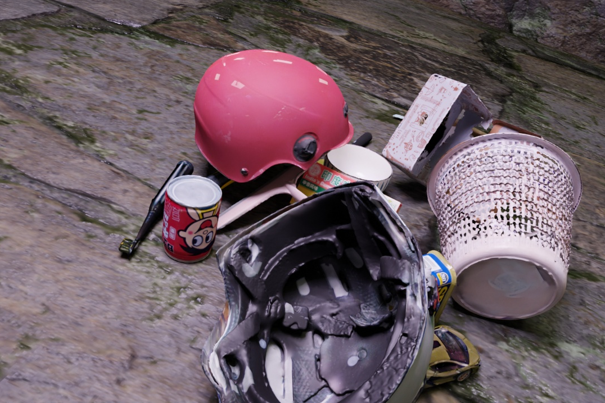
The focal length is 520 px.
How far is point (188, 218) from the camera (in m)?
0.615
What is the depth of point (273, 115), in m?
0.681
